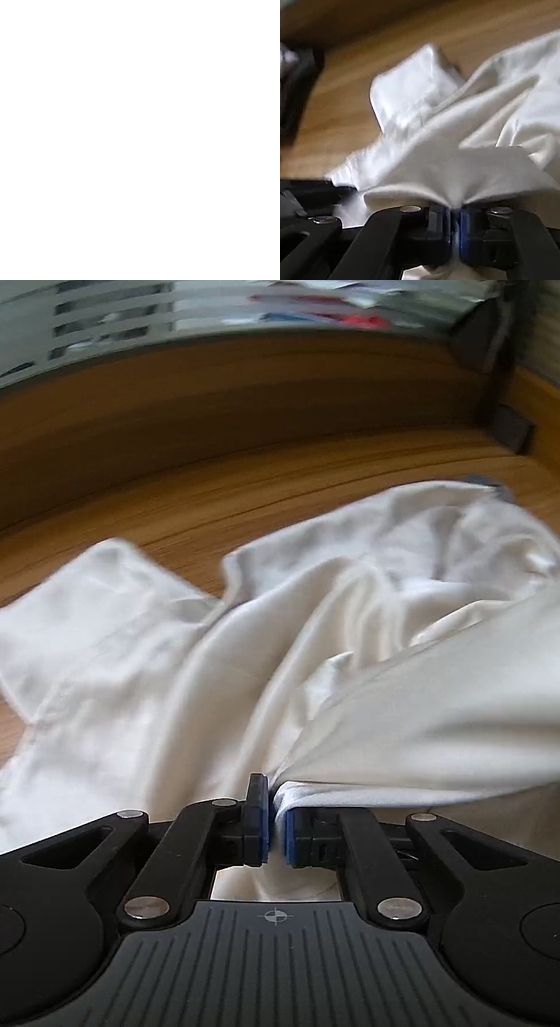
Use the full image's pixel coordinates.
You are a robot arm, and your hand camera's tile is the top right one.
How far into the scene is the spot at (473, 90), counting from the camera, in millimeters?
438 mm.

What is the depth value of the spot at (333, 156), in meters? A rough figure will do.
Around 0.60 m.

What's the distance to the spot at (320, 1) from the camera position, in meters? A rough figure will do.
0.64 m from the camera.

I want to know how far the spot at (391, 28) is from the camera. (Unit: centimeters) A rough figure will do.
About 65 cm.

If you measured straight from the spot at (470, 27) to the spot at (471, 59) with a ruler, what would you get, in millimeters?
They're about 58 mm apart.

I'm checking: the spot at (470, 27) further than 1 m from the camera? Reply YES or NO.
NO

